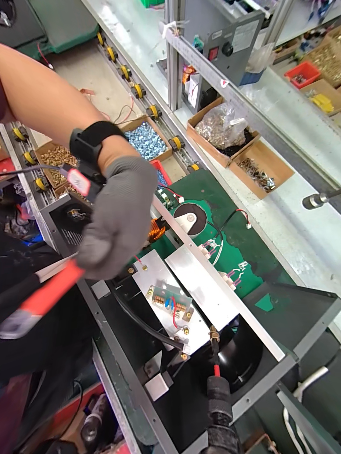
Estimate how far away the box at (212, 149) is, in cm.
54.0
